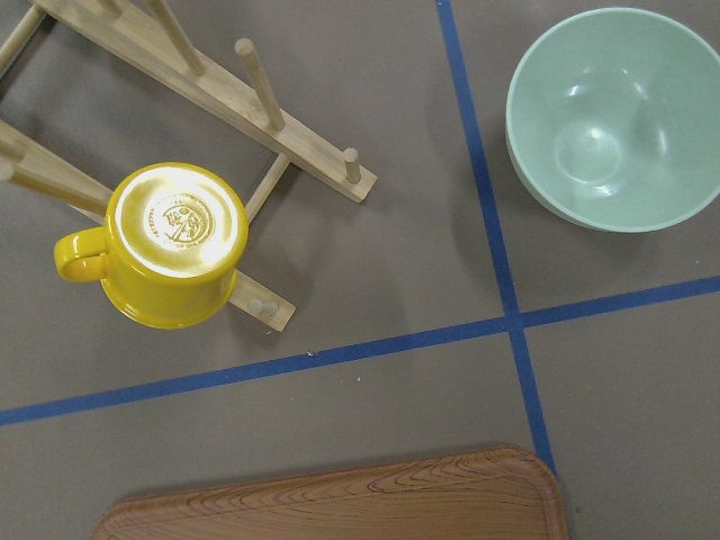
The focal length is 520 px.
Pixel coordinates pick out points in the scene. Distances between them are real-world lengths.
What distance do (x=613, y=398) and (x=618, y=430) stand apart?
20mm

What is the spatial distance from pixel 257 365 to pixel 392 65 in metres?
0.23

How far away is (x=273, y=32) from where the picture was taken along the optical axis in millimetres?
371

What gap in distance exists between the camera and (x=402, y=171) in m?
0.36

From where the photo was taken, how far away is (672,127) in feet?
1.05

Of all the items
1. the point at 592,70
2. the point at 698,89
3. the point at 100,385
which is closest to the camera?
the point at 698,89

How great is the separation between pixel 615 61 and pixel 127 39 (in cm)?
29.8

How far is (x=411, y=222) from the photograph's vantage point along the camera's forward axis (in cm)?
35.4

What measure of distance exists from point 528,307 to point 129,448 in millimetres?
280

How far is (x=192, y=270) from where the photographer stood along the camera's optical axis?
249mm

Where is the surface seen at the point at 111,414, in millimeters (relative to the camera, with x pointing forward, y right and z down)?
(350, -166, 95)

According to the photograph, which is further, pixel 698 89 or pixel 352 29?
pixel 352 29

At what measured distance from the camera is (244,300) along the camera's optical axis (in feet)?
1.08

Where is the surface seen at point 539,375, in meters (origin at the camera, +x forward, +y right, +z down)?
(0.341, 0.117, 0.067)

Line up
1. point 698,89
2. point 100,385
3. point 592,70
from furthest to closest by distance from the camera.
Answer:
1. point 100,385
2. point 592,70
3. point 698,89

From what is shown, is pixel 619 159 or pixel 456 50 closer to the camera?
pixel 619 159

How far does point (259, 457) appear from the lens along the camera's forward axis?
34.3 cm

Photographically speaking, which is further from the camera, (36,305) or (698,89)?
(36,305)

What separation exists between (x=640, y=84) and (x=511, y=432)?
0.767 feet

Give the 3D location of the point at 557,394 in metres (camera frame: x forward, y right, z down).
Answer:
(0.339, 0.128, 0.079)

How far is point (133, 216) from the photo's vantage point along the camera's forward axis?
0.25m

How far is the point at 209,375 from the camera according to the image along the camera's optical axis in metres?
0.35

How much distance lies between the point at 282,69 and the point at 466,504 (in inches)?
12.34
